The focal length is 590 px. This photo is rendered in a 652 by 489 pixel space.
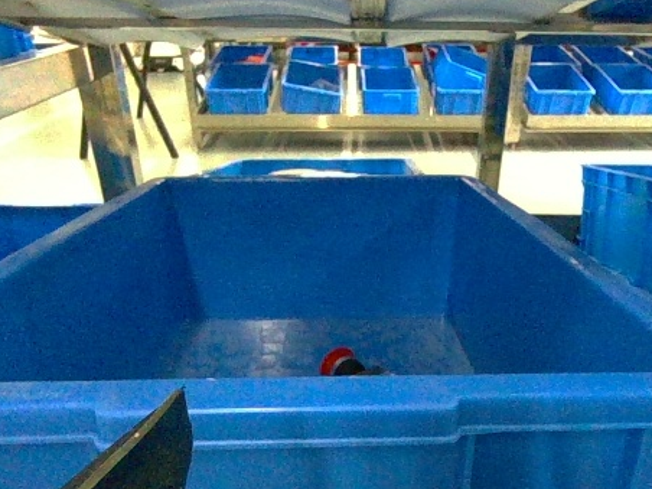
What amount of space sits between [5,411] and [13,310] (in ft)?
0.51

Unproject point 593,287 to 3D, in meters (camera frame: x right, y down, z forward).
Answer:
(0.145, 0.023, 0.305)

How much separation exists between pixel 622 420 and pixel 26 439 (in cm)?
20.6

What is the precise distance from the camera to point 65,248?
40.7 cm

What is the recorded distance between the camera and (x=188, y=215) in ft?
2.18

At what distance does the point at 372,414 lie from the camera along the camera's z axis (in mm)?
190

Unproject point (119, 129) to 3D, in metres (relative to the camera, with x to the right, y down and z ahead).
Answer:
(-0.338, -0.188, 1.008)

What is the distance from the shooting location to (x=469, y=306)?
570 mm

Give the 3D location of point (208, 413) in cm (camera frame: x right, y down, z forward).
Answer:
(-3.9, 5.6, 19.1)

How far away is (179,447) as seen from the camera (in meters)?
0.10

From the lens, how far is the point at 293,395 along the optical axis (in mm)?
196

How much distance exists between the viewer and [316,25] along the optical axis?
28.27 inches

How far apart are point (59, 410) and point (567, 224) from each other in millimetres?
1005

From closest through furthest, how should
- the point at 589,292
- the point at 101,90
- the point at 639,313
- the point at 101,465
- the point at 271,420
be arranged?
1. the point at 101,465
2. the point at 271,420
3. the point at 639,313
4. the point at 589,292
5. the point at 101,90

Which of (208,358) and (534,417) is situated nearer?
(534,417)

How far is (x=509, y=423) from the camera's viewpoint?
196mm

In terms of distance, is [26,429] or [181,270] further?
[181,270]

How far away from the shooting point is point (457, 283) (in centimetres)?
62.0

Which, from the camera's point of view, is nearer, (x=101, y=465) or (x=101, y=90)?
(x=101, y=465)

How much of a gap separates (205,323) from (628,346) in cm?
50.6

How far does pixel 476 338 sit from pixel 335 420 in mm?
380

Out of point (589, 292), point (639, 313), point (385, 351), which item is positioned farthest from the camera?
point (385, 351)

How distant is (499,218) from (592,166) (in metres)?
0.59
